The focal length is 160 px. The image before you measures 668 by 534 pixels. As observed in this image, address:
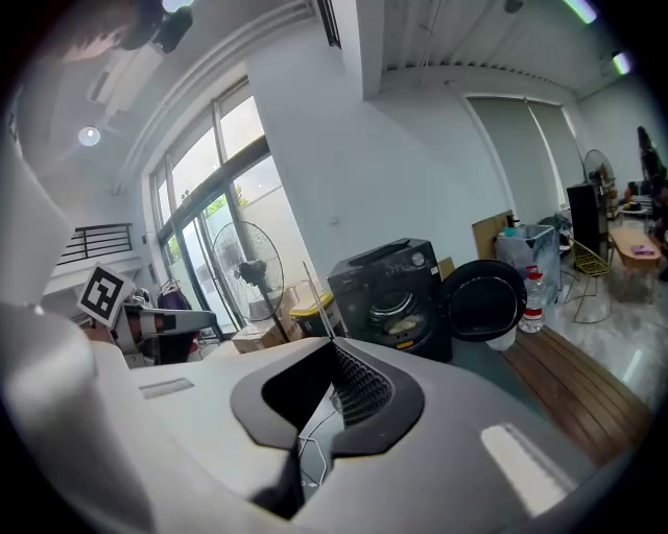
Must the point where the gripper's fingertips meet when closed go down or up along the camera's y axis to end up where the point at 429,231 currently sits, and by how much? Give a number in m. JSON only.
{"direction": "up", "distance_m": 0.353}

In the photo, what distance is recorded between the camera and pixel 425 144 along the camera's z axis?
4.015 feet

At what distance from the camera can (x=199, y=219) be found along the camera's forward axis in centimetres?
209.1

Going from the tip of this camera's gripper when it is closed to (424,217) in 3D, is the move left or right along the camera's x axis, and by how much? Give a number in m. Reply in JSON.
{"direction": "right", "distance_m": 0.850}

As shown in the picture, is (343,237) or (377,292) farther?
(343,237)

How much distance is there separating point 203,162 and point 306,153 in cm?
205.8

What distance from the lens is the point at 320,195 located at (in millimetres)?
1475

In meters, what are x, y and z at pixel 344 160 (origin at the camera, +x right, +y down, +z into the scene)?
(0.091, -0.994, 1.376)

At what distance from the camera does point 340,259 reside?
1555mm

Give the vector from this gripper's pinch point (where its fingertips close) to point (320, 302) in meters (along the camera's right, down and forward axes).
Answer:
(-0.110, 0.276, 1.137)

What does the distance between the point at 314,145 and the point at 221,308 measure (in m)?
2.799

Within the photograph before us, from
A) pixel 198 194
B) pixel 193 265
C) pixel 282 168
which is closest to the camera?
pixel 282 168

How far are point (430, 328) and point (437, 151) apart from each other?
1613 millimetres

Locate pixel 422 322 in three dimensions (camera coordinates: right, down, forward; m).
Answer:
(0.518, 0.363, 0.841)

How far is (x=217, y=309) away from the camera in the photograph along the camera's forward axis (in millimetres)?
2347

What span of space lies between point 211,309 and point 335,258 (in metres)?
2.575

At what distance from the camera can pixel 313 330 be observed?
1389mm

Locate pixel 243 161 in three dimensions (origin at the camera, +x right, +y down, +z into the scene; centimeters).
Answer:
(-125.8, -138.8, 176.5)

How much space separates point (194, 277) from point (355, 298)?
121.44 inches

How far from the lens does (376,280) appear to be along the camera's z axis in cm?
78.5

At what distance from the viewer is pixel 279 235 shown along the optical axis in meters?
1.929

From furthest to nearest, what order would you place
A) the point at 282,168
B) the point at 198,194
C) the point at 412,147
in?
1. the point at 198,194
2. the point at 282,168
3. the point at 412,147

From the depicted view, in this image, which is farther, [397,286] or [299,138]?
[299,138]

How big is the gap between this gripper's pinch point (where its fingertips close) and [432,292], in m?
0.849

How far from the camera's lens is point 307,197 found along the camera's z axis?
4.918 ft

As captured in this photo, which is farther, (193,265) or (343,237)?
(193,265)

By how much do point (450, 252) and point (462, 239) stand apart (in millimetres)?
197
